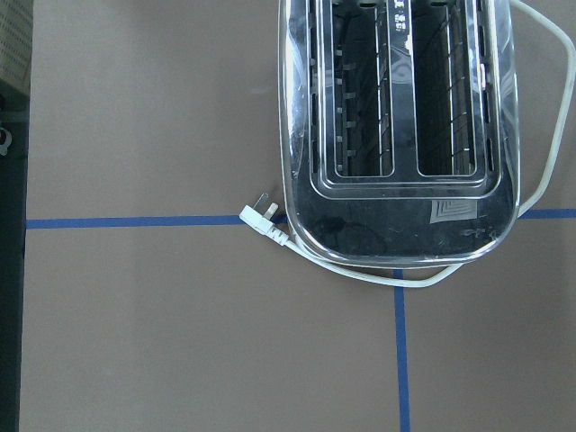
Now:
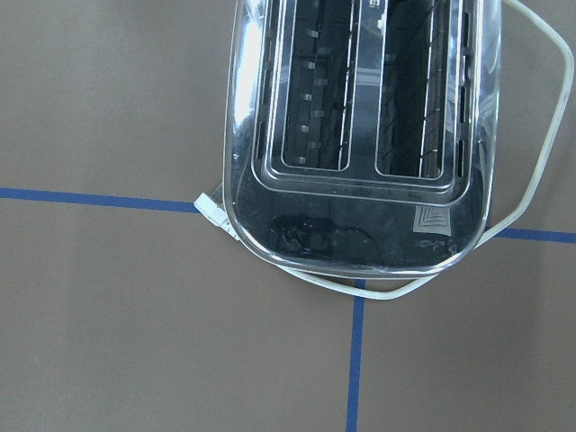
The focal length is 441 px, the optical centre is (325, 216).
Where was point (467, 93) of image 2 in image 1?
[489, 96]
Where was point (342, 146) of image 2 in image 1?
[382, 153]
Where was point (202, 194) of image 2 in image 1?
[246, 207]
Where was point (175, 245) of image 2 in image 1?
[225, 256]
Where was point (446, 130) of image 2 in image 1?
[476, 132]
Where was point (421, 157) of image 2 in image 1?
[452, 156]
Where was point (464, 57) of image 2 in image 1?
[483, 65]
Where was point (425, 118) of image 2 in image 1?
[452, 121]
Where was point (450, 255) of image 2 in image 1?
[491, 240]
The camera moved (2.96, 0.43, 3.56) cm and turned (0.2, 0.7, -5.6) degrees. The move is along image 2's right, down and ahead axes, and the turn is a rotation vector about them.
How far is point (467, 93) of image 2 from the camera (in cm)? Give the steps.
In image 1: (489, 96)
Lens distortion: small
Corrected for the turn = (489, 96) rotated by (-0.2, -0.7, 5.6) degrees = (494, 114)
Disparity in x = 494 - 467 = 27 px
Pixels from centre = 494 - 325 = 169 px
Depth = (focal length * move right - pixels from centre * move ahead) / disparity = (441 * 2.96 - 169 * 3.56) / 27 = (1305.36 - 601.64) / 27 = 703.72 / 27 = 26.1 cm
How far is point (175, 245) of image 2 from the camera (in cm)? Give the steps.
In image 1: (225, 256)
Lens distortion: small
Corrected for the turn = (225, 256) rotated by (-0.2, -0.7, 5.6) degrees = (216, 247)
Disparity in x = 216 - 175 = 41 px
Pixels from centre = 216 - 325 = -109 px
Depth = (focal length * move right - pixels from centre * move ahead) / disparity = (441 * 2.96 - (-109) * 3.56) / 41 = (1305.36 - (-388.04)) / 41 = 1693.4 / 41 = 41.3 cm
